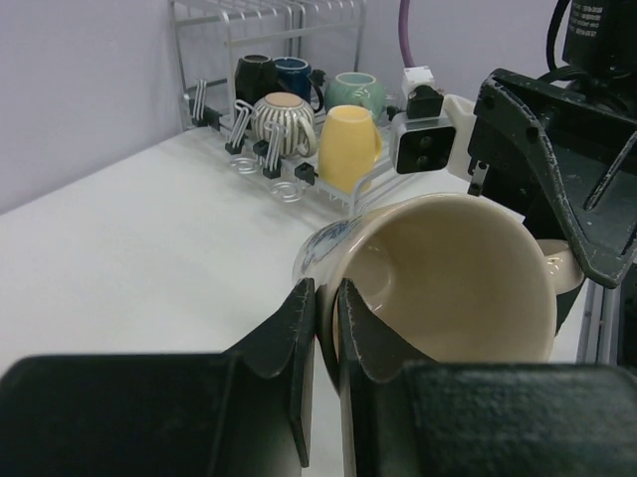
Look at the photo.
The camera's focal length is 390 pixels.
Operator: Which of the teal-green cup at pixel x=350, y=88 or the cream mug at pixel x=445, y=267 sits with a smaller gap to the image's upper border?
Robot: The teal-green cup
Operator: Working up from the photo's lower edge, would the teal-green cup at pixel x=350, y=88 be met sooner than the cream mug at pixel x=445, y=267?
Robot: No
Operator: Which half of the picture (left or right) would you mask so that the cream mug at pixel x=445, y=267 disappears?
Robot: Right
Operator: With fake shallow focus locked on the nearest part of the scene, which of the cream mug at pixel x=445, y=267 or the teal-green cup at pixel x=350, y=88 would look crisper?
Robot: The cream mug
